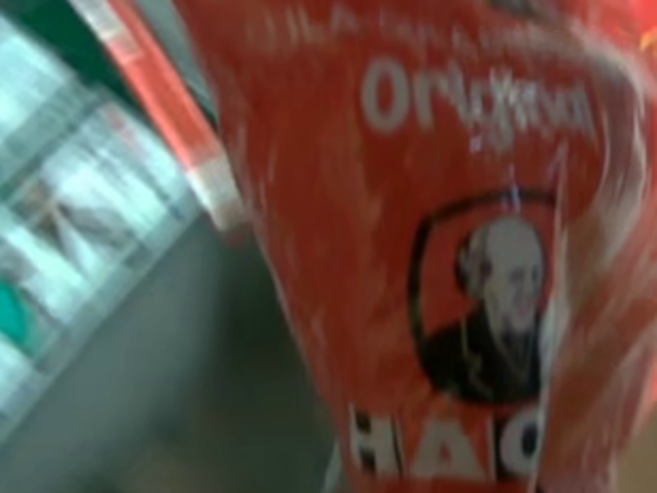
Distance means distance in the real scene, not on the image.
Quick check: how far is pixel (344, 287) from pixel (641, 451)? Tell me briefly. From pixel (344, 287) to pixel (641, 451) it is 547 mm.
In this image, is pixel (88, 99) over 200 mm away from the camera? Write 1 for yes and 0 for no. 1
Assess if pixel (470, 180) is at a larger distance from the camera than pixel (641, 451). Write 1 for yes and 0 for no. 0
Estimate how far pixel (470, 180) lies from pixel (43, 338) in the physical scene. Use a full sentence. The real-world distance between pixel (43, 338) and pixel (470, 180) is approximately 331 mm.
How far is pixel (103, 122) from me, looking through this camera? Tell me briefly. The camera sees pixel (103, 122) at a depth of 400 mm.
